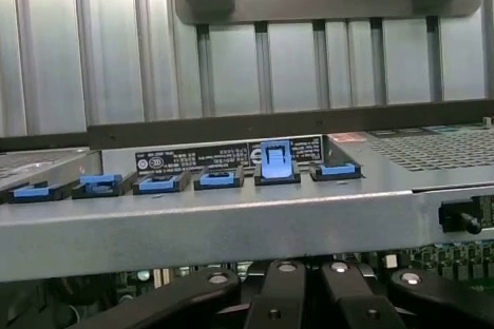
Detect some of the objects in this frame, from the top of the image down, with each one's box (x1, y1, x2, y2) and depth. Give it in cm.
1. blue latch: [261, 140, 293, 179], 15.5 cm
2. blue latch: [320, 163, 356, 176], 14.0 cm
3. blue latch: [200, 172, 235, 186], 13.9 cm
4. blue latch: [80, 174, 122, 194], 13.8 cm
5. blue latch: [138, 175, 177, 192], 13.8 cm
6. blue latch: [13, 181, 51, 198], 13.5 cm
7. black toggle switch: [438, 198, 482, 235], 12.0 cm

